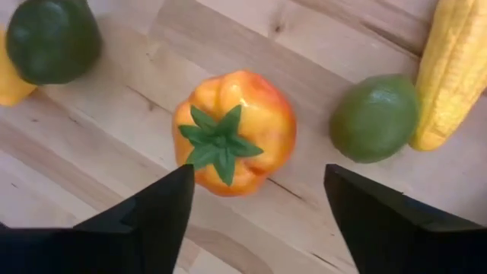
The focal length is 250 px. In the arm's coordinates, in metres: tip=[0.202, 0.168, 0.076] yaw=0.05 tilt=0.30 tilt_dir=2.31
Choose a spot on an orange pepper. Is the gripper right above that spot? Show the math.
Orange pepper: at (237, 148)
Spot straight below the gripper: (271, 161)
Error right in the picture ~ -0.019 m
Error up in the picture ~ 0.008 m
Picture right, in the arm's axes = (cos(yaw), sin(yaw)) = (cos(0.05), sin(0.05)) = (0.999, 0.050)
Picture up, in the arm's axes = (-sin(yaw), cos(yaw)) = (-0.050, 0.999)
Move = error right * picture right + error up * picture up = -0.019 * (0.999, 0.050) + 0.008 * (-0.050, 0.999) = (-0.019, 0.007) m
Target = tip + move = (0.202, 0.168) + (-0.019, 0.007) = (0.183, 0.175) m
Distance to move = sqrt((-0.019)**2 + 0.007**2) = 0.02025 m
Lined up (within 0.02 m)? 0.02025 >= 0.02, so no
